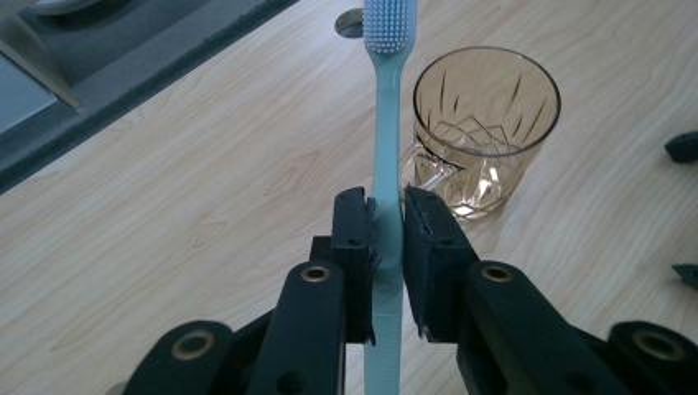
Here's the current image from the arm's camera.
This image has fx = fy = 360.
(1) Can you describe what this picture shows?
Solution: A black gripper holds a light blue toothbrush above a pale wood-grain surface, with an amber-tinted glass standing nearby.
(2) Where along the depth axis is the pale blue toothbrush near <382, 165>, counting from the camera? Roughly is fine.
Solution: The depth of the pale blue toothbrush near <382, 165> is 95 millimeters.
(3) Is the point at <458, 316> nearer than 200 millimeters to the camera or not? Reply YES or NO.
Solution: YES
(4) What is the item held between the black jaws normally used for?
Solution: It is normally used for cleaning teeth.
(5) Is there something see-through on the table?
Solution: Yes, there is.
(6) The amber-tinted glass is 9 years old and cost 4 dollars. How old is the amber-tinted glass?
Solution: The amber-tinted glass is 9 years old.
